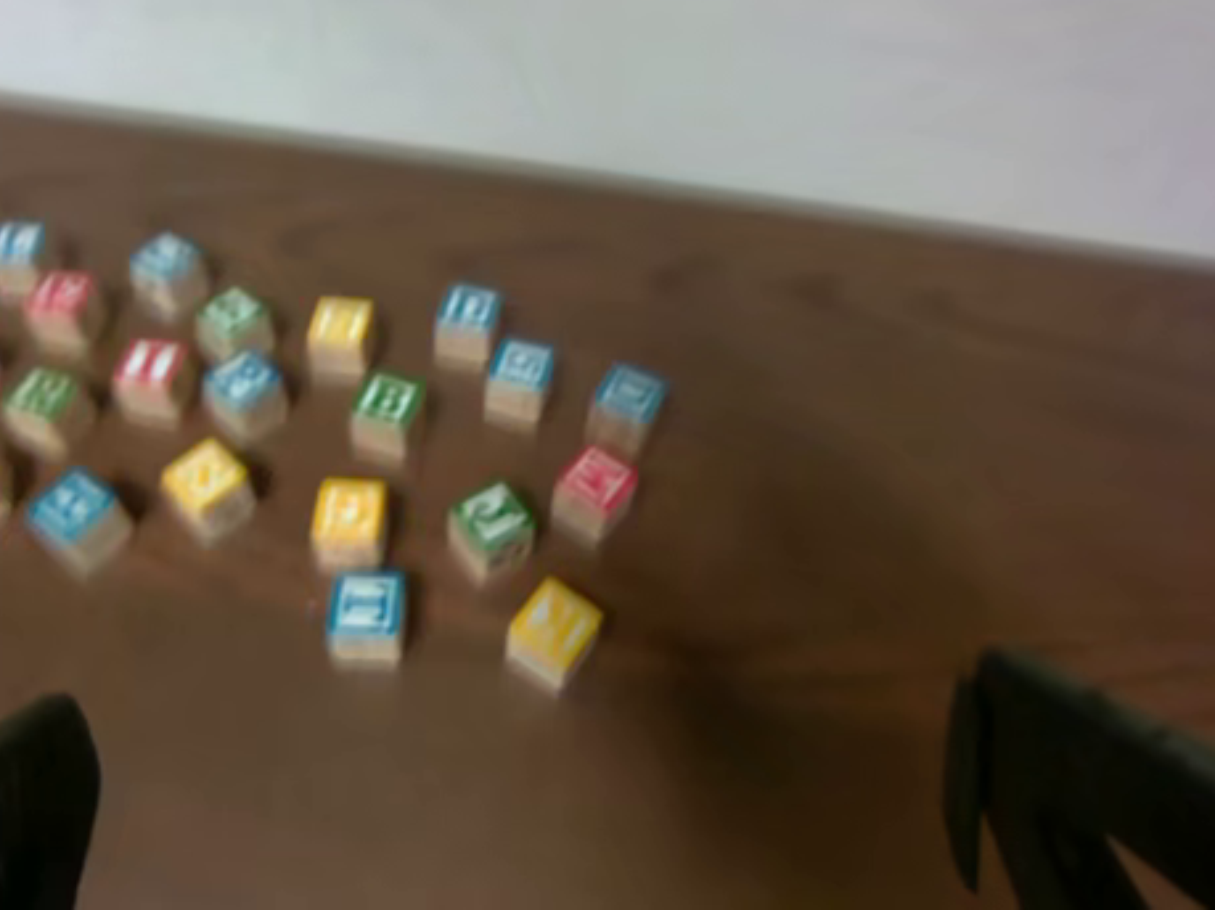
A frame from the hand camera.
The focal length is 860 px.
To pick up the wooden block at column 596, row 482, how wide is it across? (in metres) 0.035
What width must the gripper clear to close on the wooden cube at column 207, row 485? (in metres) 0.039
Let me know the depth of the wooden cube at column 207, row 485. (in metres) 0.407
